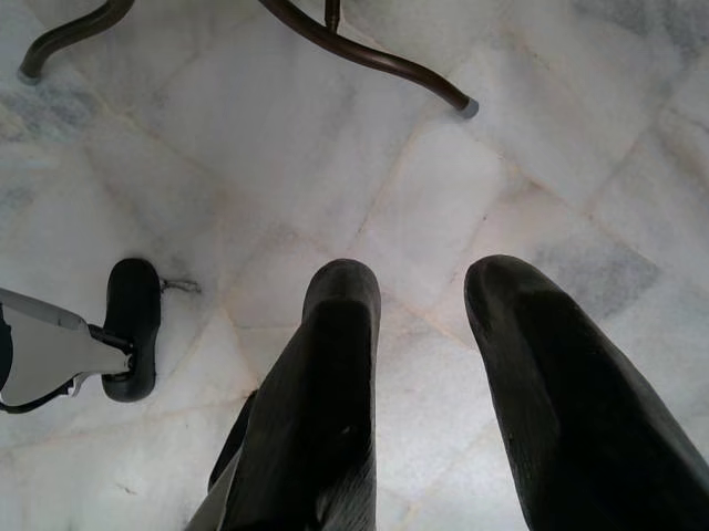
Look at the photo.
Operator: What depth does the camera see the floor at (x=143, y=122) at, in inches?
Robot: 24.7 in.
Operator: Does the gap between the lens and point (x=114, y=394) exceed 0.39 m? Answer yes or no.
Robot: Yes.
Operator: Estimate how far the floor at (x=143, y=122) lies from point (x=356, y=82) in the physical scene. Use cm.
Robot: 30.6 cm.
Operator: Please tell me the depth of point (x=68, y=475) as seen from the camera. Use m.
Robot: 0.636 m.
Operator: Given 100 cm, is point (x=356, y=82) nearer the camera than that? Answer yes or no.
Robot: Yes.
